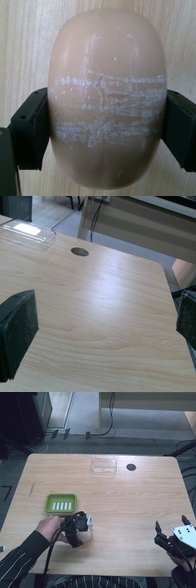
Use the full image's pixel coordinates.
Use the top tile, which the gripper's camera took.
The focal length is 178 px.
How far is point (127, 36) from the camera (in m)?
0.07
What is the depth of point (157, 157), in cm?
13.9
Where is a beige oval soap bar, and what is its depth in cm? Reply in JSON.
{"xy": [107, 98], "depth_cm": 6.9}
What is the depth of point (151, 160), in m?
0.08
